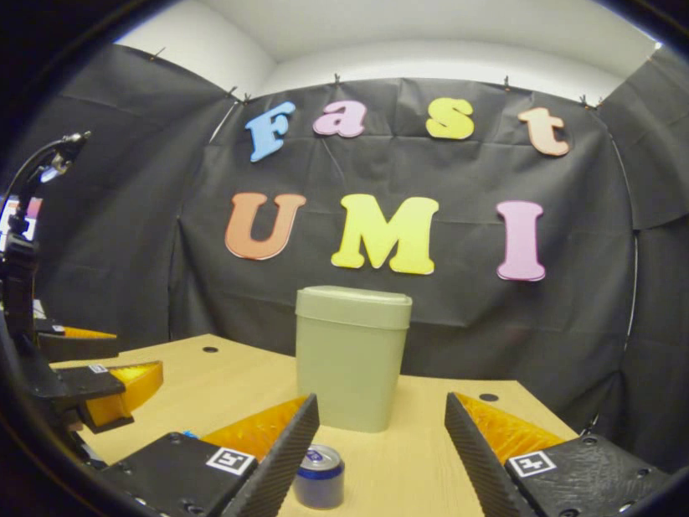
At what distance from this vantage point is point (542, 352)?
25.24 inches

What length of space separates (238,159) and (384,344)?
3.677ft

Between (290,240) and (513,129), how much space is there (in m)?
1.007

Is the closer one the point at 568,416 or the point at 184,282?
the point at 568,416

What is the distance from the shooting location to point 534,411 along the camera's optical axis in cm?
42.3

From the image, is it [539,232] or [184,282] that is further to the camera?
[184,282]

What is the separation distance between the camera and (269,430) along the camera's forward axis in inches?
3.73

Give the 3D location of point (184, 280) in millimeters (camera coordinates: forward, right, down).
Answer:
(1008, -705, 87)

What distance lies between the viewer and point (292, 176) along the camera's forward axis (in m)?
1.045

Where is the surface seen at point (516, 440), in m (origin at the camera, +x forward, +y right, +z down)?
(0.066, 0.067, 0.083)

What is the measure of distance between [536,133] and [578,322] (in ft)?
2.698

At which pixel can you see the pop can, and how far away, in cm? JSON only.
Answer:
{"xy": [319, 476], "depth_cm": 17.9}

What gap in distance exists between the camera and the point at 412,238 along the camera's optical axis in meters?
0.885

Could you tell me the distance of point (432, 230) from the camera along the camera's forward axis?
86.9 cm

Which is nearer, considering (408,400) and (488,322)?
(408,400)

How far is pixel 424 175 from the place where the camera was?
91.8 centimetres

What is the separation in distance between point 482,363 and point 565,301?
37.0 cm

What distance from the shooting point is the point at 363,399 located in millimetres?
417
